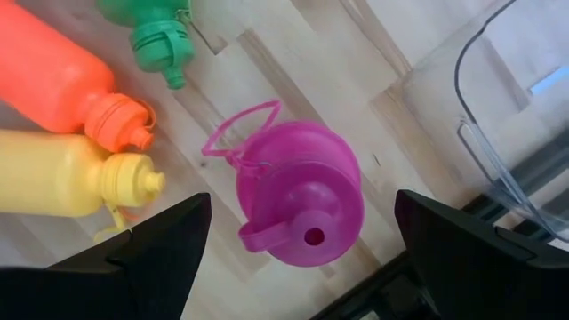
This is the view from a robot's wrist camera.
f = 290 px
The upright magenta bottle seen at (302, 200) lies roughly 0.005 m from the fingertips.
